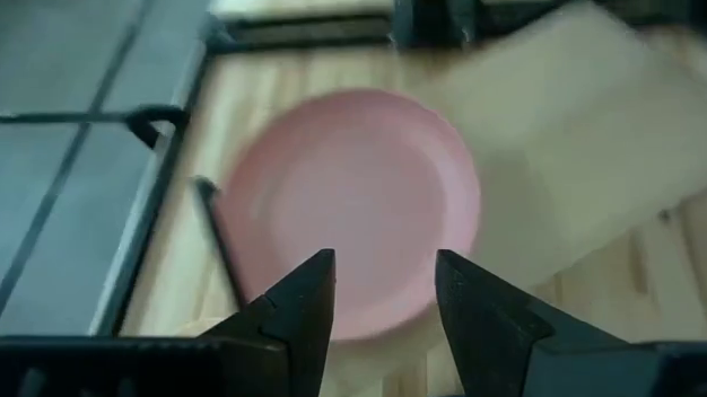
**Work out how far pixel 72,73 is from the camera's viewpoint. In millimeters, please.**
2156 millimeters from the camera.

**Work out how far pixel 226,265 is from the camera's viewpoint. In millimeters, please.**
267 millimeters from the camera.

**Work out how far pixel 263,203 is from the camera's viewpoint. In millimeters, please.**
290 millimeters from the camera.

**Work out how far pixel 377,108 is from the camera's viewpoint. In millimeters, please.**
295 millimeters from the camera.

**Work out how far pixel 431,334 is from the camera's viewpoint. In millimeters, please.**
253 millimeters from the camera.

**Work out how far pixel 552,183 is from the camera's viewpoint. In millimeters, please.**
331 millimeters from the camera.

